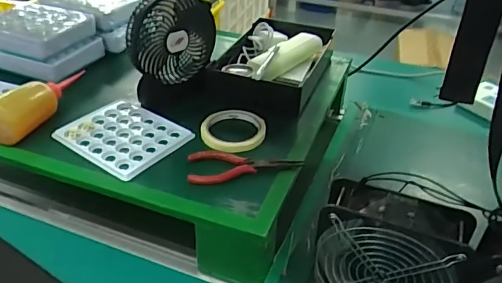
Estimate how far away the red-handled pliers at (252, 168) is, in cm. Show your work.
Edge pixels: (188, 161), (304, 161)
Actual size across the view ≈ 15.3 cm
Size in the image = 304 − 188 = 116 px
Focal length ≈ 450 px
Depth = focal length × actual size ÷ size in the image = 450 × 15.3 ÷ 116 = 59.4 cm
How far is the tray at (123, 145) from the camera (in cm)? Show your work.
Edge pixels: (52, 134), (194, 136)
Actual size across the view ≈ 20.6 cm
Size in the image = √((194 − 52)² + (136 − 134)²) = 142 px
Depth = focal length × actual size ÷ size in the image = 450 × 20.6 ÷ 142 = 65.3 cm
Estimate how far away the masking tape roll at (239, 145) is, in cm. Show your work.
Edge pixels: (199, 130), (266, 130)
Actual size across the view ≈ 9.8 cm
Size in the image = 266 − 199 = 67 px
Depth = focal length × actual size ÷ size in the image = 450 × 9.8 ÷ 67 = 65.8 cm
